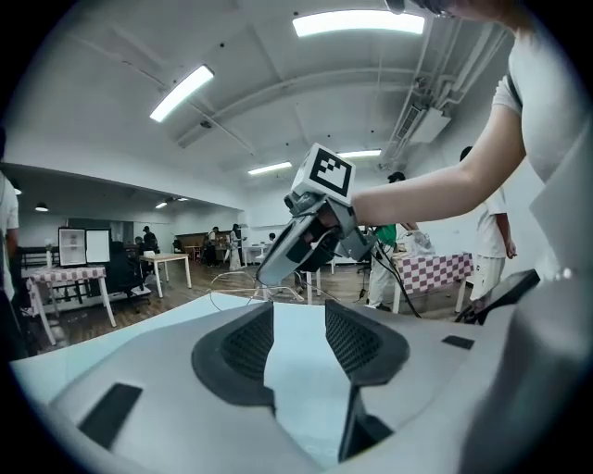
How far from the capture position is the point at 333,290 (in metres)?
2.383

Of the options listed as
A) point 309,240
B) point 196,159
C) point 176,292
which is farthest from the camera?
point 196,159

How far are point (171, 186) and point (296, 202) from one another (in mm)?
3559

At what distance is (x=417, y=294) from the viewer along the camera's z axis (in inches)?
66.99

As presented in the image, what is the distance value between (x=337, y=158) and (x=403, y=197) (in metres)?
0.104

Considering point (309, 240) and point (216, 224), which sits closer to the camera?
point (309, 240)

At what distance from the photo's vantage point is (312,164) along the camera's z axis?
0.151 meters

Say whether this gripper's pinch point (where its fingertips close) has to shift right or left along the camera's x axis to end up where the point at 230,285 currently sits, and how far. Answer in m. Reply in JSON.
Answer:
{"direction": "left", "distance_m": 1.422}

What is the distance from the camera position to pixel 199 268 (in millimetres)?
3918

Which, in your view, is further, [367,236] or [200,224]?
[200,224]

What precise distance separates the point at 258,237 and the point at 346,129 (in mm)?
3991

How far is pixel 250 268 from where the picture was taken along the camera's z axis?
3930mm

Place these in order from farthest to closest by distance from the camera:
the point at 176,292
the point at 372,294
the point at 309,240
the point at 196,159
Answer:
the point at 196,159 > the point at 176,292 > the point at 372,294 > the point at 309,240

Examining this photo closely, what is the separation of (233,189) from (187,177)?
1.588 meters

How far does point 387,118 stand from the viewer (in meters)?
2.252

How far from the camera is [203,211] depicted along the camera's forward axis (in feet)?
14.602

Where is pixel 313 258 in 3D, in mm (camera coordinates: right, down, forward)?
(23, 38, 213)

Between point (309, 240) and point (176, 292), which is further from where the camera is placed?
point (176, 292)

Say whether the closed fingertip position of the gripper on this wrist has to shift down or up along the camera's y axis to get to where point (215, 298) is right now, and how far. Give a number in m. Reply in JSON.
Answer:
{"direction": "down", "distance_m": 0.261}

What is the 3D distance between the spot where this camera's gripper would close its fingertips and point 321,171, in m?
0.134

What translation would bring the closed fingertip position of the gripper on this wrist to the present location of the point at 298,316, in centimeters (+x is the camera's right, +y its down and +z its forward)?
(-0.8, 24.3, 35.3)

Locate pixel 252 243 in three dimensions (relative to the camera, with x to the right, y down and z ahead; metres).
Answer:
(-1.553, 0.330, 4.563)

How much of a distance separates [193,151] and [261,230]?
3029mm

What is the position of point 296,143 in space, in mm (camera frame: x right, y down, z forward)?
(-48, -2309, 3183)

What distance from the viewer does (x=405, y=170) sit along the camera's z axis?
3715 millimetres

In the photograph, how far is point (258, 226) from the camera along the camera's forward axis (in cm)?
456.3

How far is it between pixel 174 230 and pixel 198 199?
9.767ft
